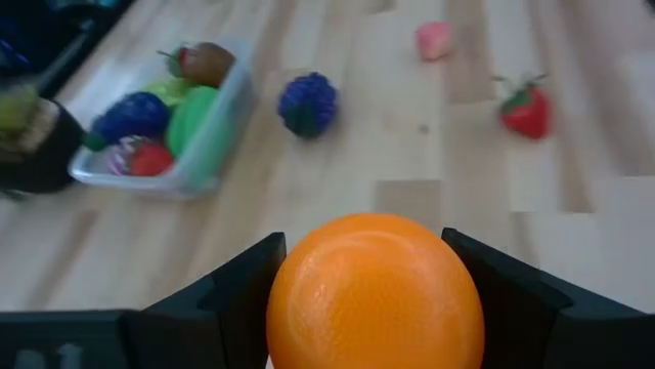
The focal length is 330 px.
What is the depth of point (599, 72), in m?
0.252
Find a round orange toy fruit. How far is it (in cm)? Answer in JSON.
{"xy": [376, 308], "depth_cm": 6.8}
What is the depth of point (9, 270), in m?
0.311
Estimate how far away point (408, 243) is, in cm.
7.5
